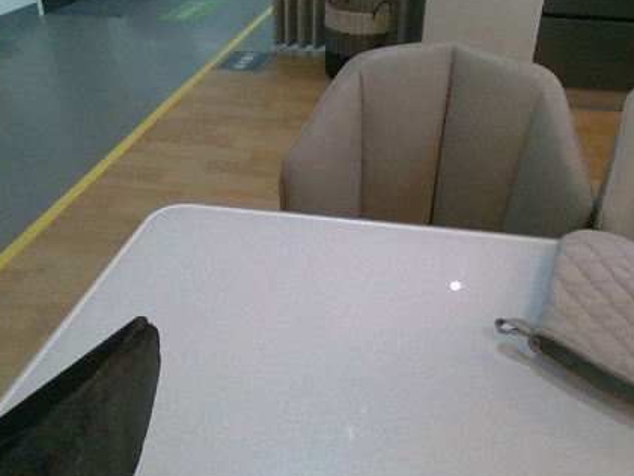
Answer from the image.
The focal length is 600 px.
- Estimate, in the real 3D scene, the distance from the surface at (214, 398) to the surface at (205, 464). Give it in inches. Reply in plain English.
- The distance is about 2.7 inches.
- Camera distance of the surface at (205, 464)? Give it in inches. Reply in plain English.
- It's about 19.2 inches away.
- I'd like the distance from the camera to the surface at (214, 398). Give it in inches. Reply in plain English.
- I'd estimate 21.6 inches.
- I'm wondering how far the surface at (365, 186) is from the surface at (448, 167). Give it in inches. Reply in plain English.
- Best guess: 5.1 inches.
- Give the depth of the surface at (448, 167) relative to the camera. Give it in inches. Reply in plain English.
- That's 35.9 inches.
